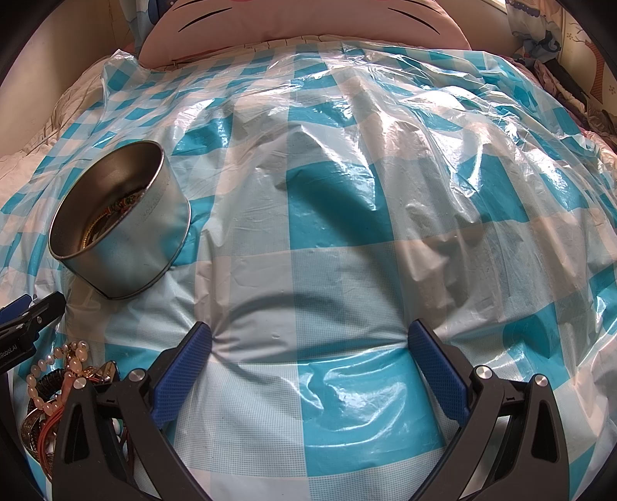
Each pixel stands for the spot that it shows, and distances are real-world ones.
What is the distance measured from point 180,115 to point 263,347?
0.911 feet

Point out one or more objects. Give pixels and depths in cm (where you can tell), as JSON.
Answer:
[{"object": "bead bracelets", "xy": [57, 370]}, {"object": "round metal tin", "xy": [127, 239], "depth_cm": 9.4}]

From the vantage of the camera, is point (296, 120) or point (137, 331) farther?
point (296, 120)

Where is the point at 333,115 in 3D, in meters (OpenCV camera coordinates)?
(0.021, -0.116, 0.181)

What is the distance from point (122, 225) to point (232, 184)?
0.274 ft

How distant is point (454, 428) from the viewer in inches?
2.44

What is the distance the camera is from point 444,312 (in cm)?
9.7

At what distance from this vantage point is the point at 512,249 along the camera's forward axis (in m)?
0.096

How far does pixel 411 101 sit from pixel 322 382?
28.4 centimetres

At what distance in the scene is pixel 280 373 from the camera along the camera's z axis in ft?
0.290

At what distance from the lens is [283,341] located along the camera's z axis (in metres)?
0.097

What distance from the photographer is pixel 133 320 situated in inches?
4.00

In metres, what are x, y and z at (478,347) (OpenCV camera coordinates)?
(0.083, 0.046, 0.087)

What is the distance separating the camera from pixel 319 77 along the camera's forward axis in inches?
10.24

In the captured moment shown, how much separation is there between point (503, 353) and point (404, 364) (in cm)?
5.8

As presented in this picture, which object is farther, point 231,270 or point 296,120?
point 296,120

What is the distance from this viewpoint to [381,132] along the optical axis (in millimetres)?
146

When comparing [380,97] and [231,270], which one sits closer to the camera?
[231,270]
